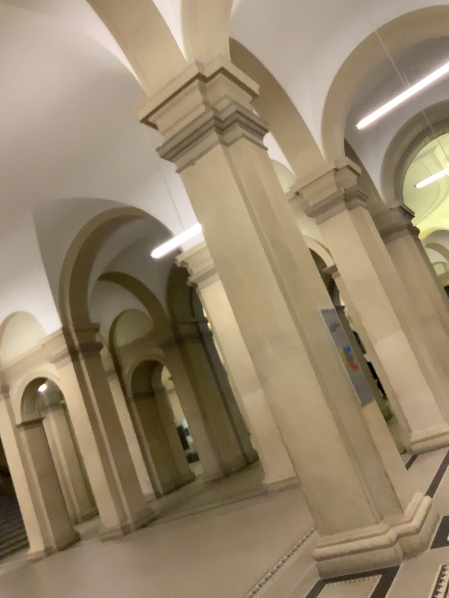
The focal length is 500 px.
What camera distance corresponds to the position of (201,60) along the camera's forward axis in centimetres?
489

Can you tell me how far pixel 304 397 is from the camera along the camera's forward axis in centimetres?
436

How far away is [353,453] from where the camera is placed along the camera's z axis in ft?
13.8

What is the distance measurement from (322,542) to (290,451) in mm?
773

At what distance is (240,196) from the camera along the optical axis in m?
4.77

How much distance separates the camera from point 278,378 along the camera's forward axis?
4.49 meters

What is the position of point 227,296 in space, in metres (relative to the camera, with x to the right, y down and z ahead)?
(0.03, 0.04, 4.83)

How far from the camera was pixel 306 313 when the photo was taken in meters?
4.52

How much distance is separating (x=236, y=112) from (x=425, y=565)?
422 centimetres

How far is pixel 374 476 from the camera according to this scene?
13.8 feet

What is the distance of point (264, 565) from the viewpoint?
4852mm

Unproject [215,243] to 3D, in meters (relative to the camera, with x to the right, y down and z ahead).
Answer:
(-0.08, -0.48, 4.87)

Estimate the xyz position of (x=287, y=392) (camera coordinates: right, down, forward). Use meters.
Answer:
(0.57, 0.88, 4.43)

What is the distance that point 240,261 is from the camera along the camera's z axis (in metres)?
4.72

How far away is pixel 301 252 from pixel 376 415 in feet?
5.45
